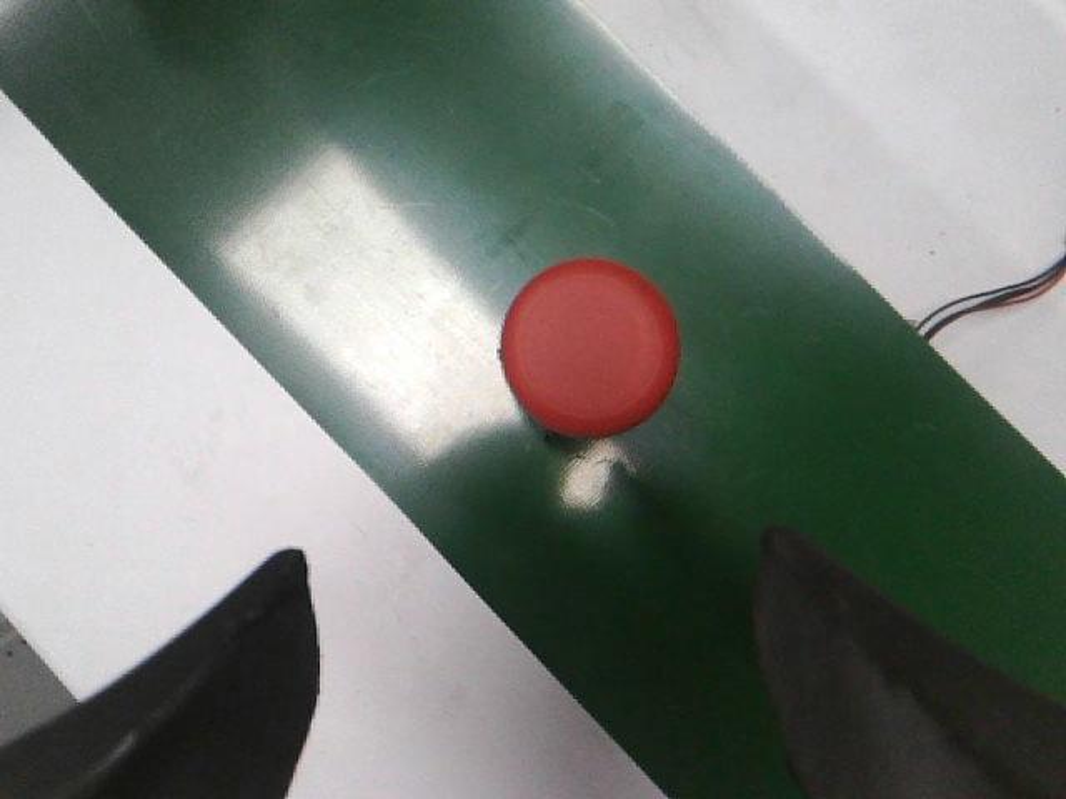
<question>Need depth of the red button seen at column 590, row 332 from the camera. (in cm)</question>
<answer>14.7 cm.</answer>
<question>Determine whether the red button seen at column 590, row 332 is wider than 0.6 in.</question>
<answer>Yes.</answer>
